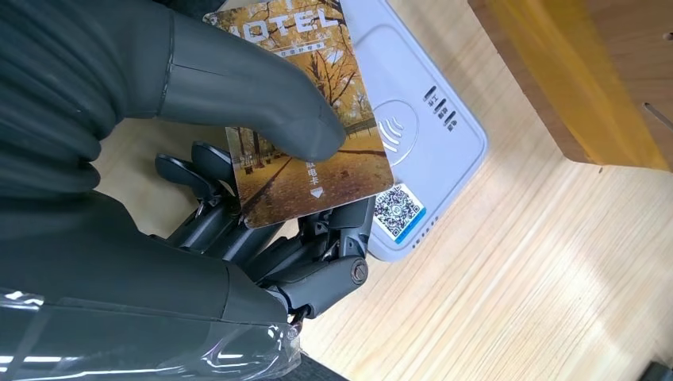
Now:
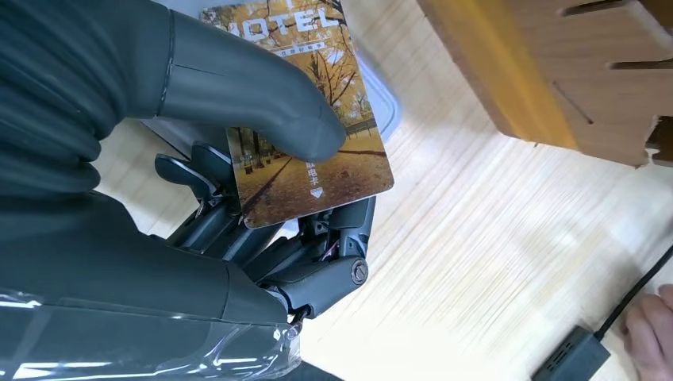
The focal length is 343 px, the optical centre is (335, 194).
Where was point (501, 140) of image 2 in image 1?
[568, 166]
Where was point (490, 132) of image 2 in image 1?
[557, 158]
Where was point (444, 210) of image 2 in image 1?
[517, 237]
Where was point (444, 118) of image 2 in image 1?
[516, 146]
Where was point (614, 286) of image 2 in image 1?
out of view
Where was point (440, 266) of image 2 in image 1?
[515, 295]
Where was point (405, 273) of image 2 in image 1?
[483, 303]
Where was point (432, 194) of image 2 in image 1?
[507, 220]
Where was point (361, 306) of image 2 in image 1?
[441, 339]
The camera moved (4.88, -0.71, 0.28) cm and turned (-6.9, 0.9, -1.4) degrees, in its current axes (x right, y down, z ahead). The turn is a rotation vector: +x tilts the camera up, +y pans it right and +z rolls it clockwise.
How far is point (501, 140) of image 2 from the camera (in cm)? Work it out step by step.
In image 1: (568, 166)
Lens distortion: small
Corrected for the turn = (568, 166) rotated by (6.9, -0.9, 1.4) degrees = (565, 130)
Parallax in x = 565 - 501 = 64 px
Pixels from centre = 565 - 335 = 230 px
Depth = (focal length × move right - pixels from centre × move ahead) / parallax = (343 × 4.88 - 230 × 0.28) / 64 = (1673.84 - 64.4) / 64 = 1609.44 / 64 = 25.1 cm
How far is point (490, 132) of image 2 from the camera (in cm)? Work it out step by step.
In image 1: (557, 158)
Lens distortion: small
Corrected for the turn = (557, 158) rotated by (6.9, -0.9, 1.4) degrees = (555, 122)
Parallax in x = 555 - 490 = 65 px
Pixels from centre = 555 - 335 = 220 px
Depth = (focal length × move right - pixels from centre × move ahead) / parallax = (343 × 4.88 - 220 × 0.28) / 65 = (1673.84 - 61.6) / 65 = 1612.24 / 65 = 24.8 cm
